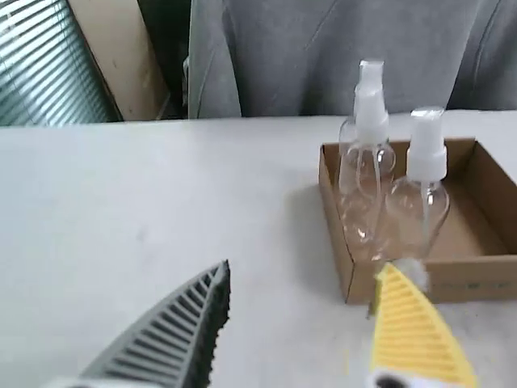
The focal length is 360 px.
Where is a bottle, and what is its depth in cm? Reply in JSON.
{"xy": [367, 165], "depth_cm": 28.7}
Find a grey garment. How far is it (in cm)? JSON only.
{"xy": [268, 56], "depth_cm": 50.0}
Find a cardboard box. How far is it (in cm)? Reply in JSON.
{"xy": [471, 264], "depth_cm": 24.7}
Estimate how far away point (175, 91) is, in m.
1.733
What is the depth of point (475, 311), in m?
0.269
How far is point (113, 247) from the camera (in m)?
0.347
